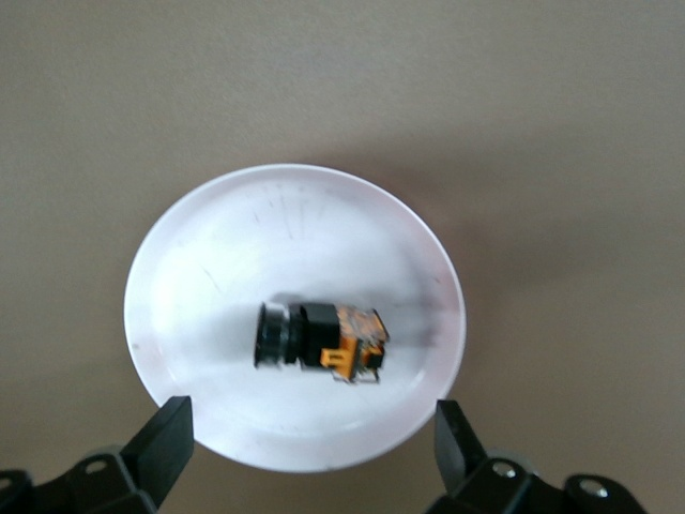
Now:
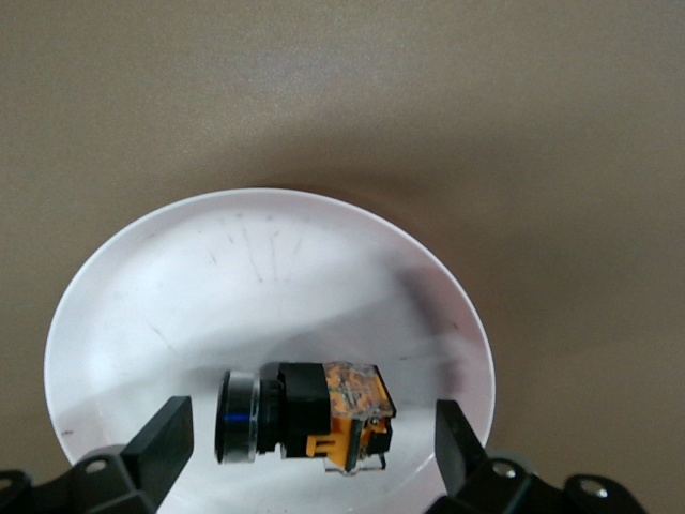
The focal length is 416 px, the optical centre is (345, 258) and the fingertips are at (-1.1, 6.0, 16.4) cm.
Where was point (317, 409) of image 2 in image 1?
[330, 331]
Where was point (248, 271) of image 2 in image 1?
[283, 230]
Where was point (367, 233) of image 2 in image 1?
[376, 205]
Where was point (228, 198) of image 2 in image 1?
[273, 171]
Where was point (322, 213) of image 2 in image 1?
[342, 187]
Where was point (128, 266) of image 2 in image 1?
[191, 221]
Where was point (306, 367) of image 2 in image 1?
[322, 305]
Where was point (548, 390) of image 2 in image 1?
[507, 340]
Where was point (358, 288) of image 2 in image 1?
[365, 248]
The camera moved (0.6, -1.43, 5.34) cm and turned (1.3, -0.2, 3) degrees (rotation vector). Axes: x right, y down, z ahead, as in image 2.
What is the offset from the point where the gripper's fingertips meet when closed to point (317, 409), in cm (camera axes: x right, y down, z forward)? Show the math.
In image 1: (330, 331)
Lens distortion: small
Corrected for the turn = (330, 331) rotated by (-1.3, 0.2, -3) degrees = (335, 341)
Shift in y = 341 - 409 = -68 px
Pixels from centre = 341 - 258 = 83 px
Depth = (focal length × move down - pixels from centre × move ahead) / shift = (416 × (-1.43) - 83 × 5.34) / (-68) = (-594.88 - 443.22) / (-68) = -1038.1 / (-68) = 15.3 cm
Right of the camera = (x - centre x) × depth / focal length = (317 - 345) × 15.3 / 416 = -1.0 cm
Down from the camera = (y - centre y) × depth / focal length = (409 - 258) × 15.3 / 416 = 5.6 cm
Offset = (right, down, depth) - fingertips = (-1.0, 5.6, 15.3) - (-1.1, 6.0, 16.4) = (0.1, -0.4, -1.1) cm
If I closed now, would that point be between the fingertips? yes
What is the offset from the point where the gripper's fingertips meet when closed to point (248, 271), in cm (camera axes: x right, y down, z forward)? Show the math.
In image 1: (283, 230)
Lens distortion: small
Corrected for the turn = (283, 230) rotated by (-1.3, 0.2, -3) degrees = (283, 243)
Shift in x = 283 - 248 = 35 px
Pixels from centre = 283 - 345 = -62 px
Depth = (focal length × move right - pixels from centre × move ahead) / shift = (416 × 0.6 - (-62) × 5.34) / 35 = (249.6 - (-331.08)) / 35 = 580.68 / 35 = 16.6 cm
Right of the camera = (x - centre x) × depth / focal length = (248 - 345) × 16.6 / 416 = -3.9 cm
Down from the camera = (y - centre y) × depth / focal length = (271 - 258) × 16.6 / 416 = 0.5 cm
Offset = (right, down, depth) - fingertips = (-3.9, 0.5, 16.6) - (-1.1, 6.0, 16.4) = (-2.8, -5.5, 0.2) cm
If I closed now, would that point be between the fingertips? no
